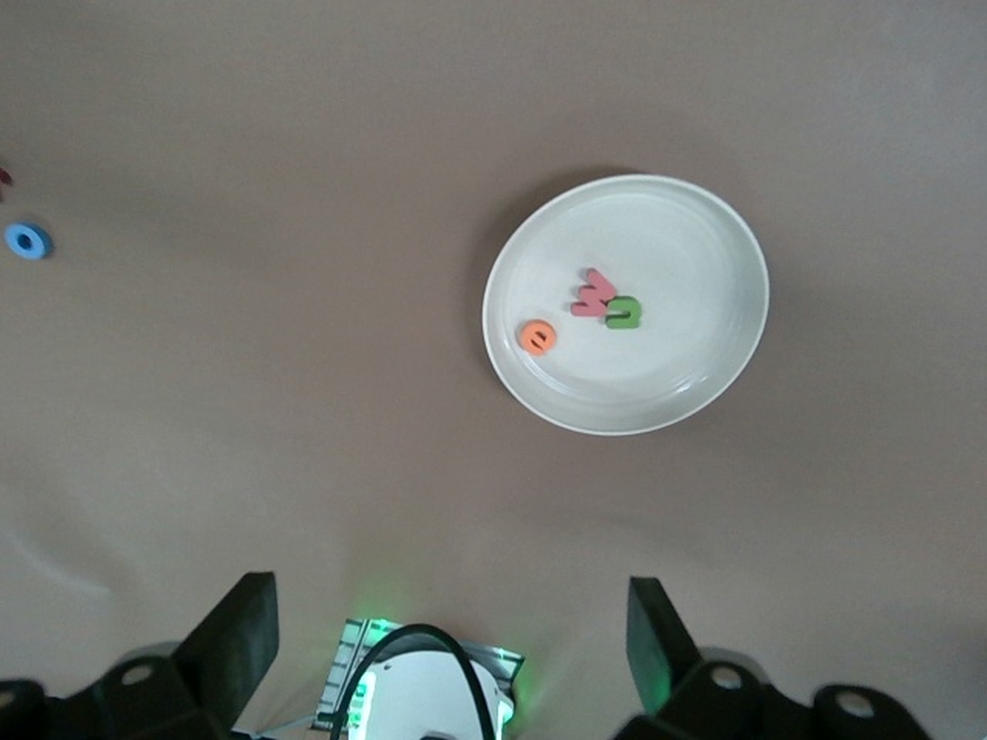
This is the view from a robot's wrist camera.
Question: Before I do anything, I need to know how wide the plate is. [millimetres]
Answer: about 197 millimetres

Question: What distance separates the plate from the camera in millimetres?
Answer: about 407 millimetres

